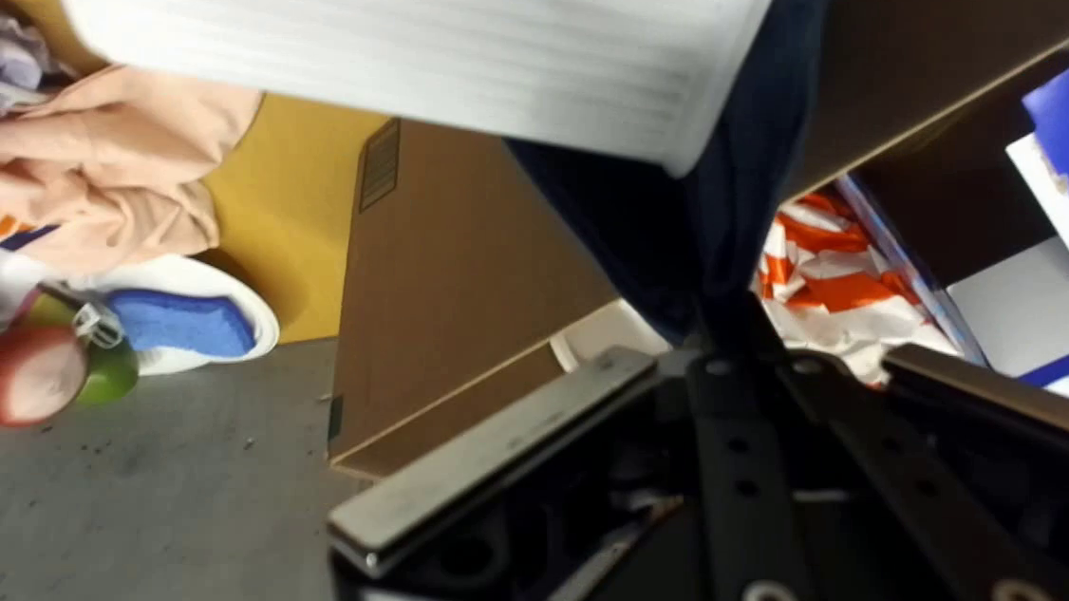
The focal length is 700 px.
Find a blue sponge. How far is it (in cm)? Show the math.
Location: (175, 321)
Edges: (118, 318), (251, 329)
Apparent size = √((251 − 118)² + (329 − 318)²) = 133 px
True size ≈ 11.1 cm
Depth = focal length × true size ÷ apparent size = 700 × 11.1 ÷ 133 = 58.4 cm
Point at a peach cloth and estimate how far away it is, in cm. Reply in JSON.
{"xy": [111, 150], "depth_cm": 45.0}
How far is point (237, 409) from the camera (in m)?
0.662
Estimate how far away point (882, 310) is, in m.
0.426
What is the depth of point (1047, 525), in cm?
10.3
